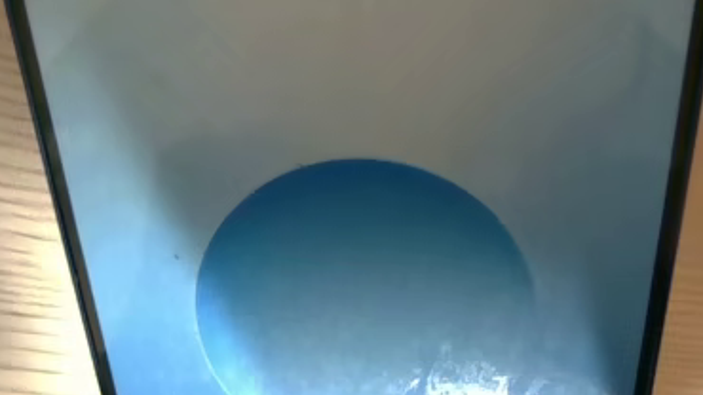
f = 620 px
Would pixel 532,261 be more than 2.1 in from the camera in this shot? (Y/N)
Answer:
Y
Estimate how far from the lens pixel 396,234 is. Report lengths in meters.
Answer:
~0.080 m
